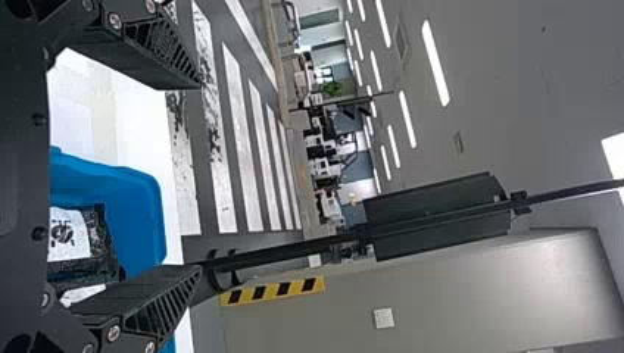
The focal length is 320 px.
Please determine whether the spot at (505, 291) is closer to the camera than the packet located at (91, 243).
No
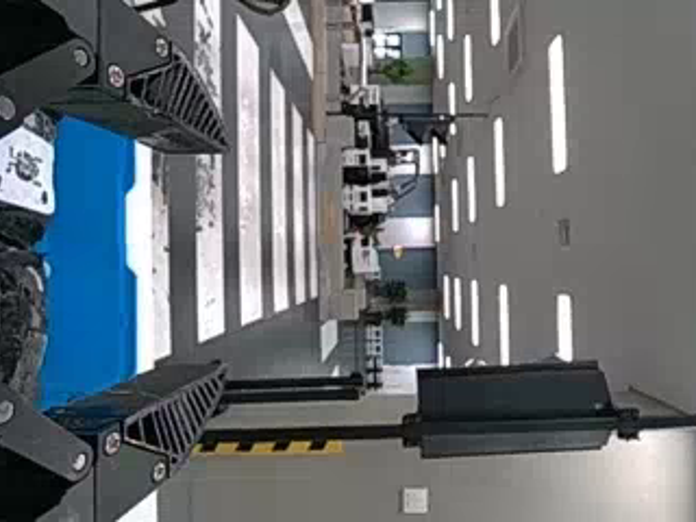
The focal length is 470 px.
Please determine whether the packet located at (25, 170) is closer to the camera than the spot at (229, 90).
Yes
